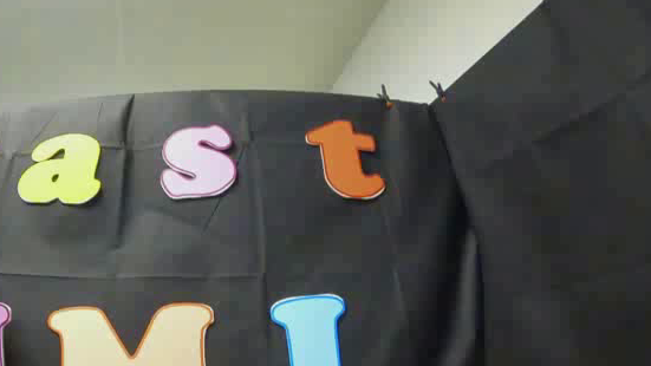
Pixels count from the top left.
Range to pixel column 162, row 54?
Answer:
In this image, the depth of pixel column 162, row 54 is roughly 2.229 m.
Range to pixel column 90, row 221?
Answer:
In this image, the depth of pixel column 90, row 221 is roughly 0.765 m.
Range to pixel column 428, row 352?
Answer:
In this image, the depth of pixel column 428, row 352 is roughly 0.814 m.
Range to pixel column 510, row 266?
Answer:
In this image, the depth of pixel column 510, row 266 is roughly 0.887 m.
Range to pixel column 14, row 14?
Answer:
In this image, the depth of pixel column 14, row 14 is roughly 1.496 m.
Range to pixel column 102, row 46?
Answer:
In this image, the depth of pixel column 102, row 46 is roughly 1.999 m.
